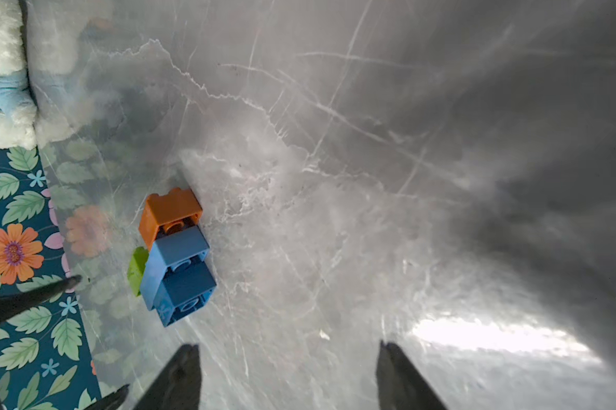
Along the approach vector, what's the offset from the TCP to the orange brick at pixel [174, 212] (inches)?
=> 5.1 in.
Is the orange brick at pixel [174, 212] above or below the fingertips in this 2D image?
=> Above.
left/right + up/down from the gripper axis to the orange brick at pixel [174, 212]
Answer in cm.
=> Left by 7.0 cm / down by 4.1 cm.
